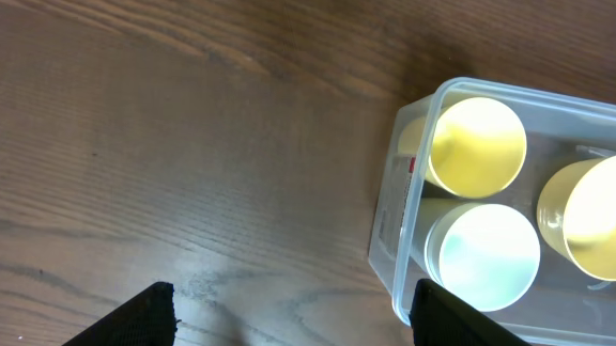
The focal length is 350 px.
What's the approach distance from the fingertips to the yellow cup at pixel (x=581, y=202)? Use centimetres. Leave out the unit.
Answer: 21.0
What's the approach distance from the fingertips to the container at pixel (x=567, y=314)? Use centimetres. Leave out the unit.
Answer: 20.2
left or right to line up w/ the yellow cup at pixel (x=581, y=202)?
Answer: right
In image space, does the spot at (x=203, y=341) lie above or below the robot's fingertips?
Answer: below
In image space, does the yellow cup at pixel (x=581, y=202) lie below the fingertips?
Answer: no
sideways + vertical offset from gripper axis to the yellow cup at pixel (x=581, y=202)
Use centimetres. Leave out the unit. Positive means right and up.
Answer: [27.8, -9.3]
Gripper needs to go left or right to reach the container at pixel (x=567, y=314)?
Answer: right
